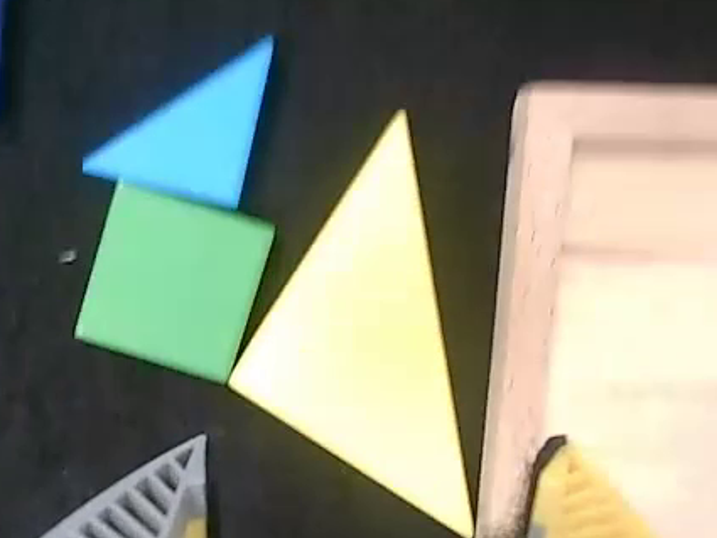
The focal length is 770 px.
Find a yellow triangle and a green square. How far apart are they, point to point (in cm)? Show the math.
Yellow triangle: at (345, 361), depth ≈ 16.4 cm
Green square: at (179, 263), depth ≈ 16.0 cm
Offset in the image plane ≈ 4.1 cm
Depth offset = 16.4 - 16.0 = 0.4 cm
Distance = √(offset in the image plane² + depth offset²) = √(4.1² + 0.4²) = 4.1 cm
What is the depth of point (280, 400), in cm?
16.6
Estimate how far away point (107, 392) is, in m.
0.17
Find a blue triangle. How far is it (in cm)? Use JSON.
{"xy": [188, 150], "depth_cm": 15.8}
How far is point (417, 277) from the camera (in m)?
0.16
